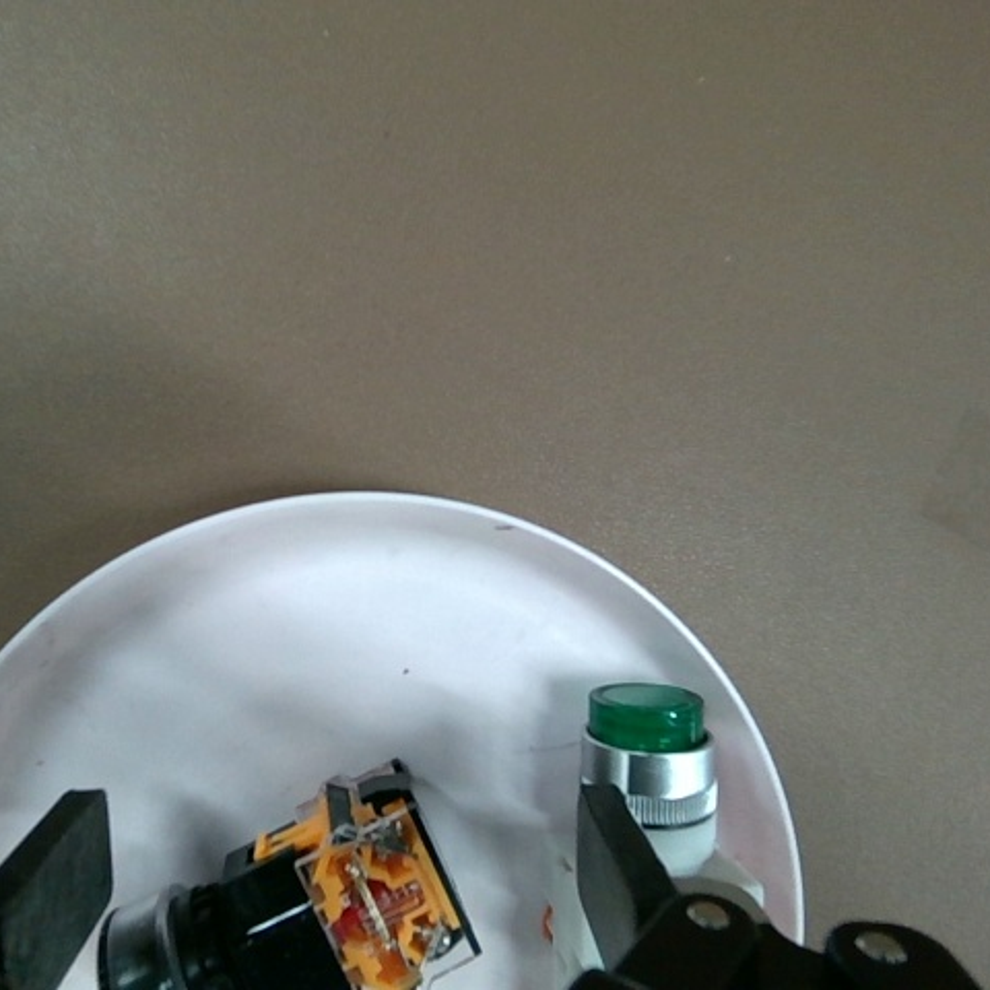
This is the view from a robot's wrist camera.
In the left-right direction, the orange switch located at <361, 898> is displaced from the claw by 0.4 centimetres right.
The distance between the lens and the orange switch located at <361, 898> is 14.4 centimetres.
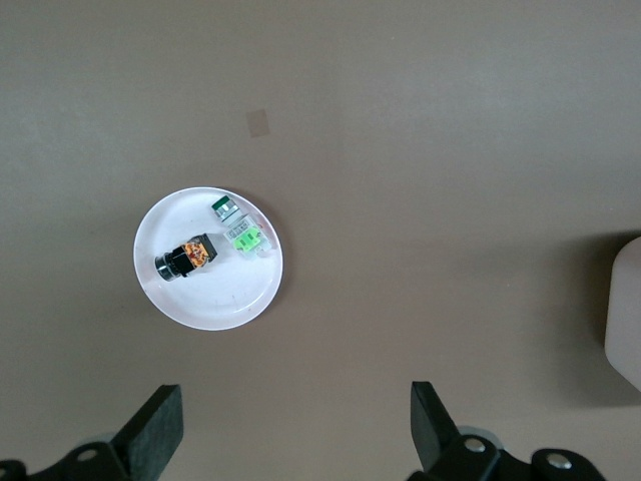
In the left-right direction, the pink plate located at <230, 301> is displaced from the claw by 11.2 centimetres left.
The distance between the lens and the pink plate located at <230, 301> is 51.1 centimetres.
